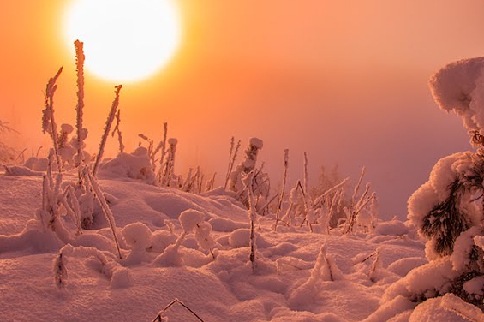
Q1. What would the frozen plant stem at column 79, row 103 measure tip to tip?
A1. Estimated 0.35 m.

